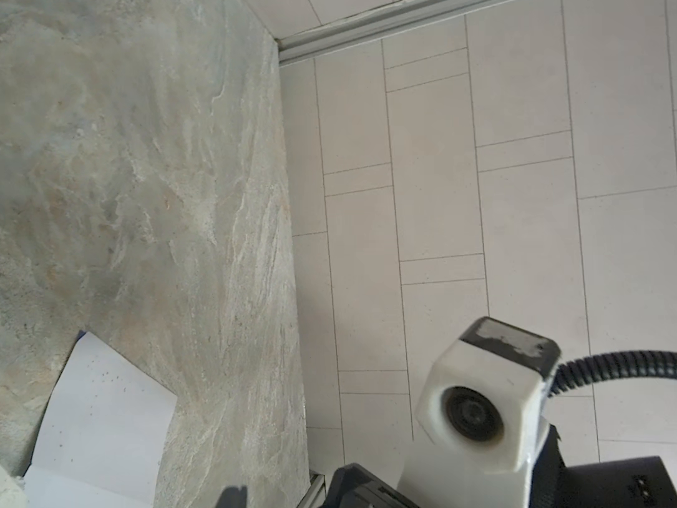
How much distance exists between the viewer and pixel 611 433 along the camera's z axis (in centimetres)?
66.4

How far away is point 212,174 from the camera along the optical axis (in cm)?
46.9

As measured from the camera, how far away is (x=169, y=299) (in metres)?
0.371

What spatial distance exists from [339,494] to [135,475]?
0.662 feet

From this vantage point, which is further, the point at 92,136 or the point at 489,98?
the point at 489,98

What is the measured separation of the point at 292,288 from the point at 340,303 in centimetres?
10.9

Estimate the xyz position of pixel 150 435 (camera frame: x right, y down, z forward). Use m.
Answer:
(-0.158, 0.143, 0.326)

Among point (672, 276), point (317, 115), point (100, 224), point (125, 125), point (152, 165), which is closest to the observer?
point (100, 224)

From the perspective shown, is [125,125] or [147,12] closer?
[125,125]

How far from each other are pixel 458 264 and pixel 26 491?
63.5 centimetres

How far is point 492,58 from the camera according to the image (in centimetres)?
71.5

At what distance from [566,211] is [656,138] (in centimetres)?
13.9

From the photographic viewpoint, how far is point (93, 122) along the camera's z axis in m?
0.304

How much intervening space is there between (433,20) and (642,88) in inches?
12.35

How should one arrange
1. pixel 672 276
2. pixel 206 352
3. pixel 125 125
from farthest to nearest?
pixel 672 276
pixel 206 352
pixel 125 125

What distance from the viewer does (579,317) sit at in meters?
0.678

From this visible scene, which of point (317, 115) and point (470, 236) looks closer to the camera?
point (470, 236)

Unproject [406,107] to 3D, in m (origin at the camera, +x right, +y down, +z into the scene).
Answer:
(0.108, -0.229, 0.744)

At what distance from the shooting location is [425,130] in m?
0.736

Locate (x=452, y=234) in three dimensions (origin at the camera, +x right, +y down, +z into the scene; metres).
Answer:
(0.180, -0.026, 0.723)

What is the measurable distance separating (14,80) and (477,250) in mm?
639

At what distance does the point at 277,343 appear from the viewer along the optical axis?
60.9 cm

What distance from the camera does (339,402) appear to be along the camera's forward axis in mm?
757
